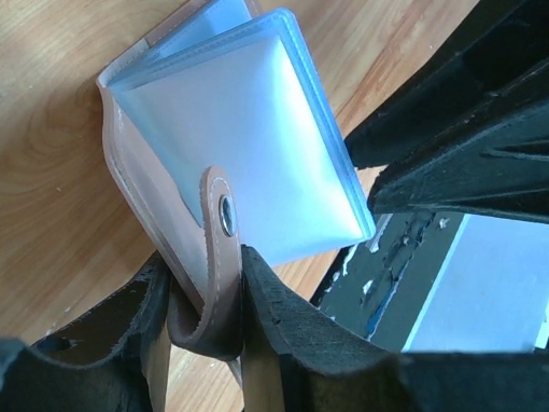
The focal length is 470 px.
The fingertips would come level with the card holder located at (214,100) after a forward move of 0.034m.
